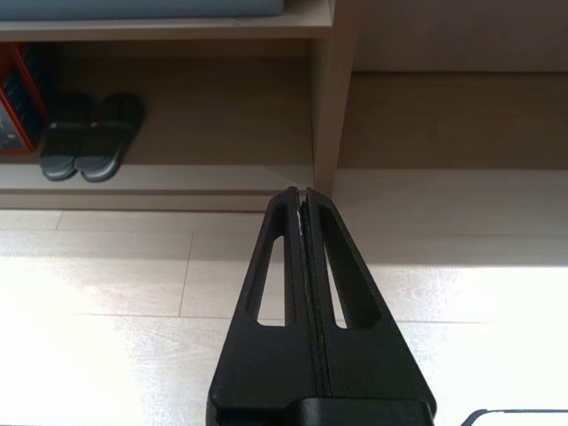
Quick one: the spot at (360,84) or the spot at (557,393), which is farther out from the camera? spot at (360,84)
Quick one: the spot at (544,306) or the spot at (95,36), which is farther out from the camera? spot at (544,306)
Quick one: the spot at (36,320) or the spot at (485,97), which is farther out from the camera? spot at (485,97)
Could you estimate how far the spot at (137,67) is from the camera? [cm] 113.3
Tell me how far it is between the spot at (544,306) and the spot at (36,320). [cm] 96.1
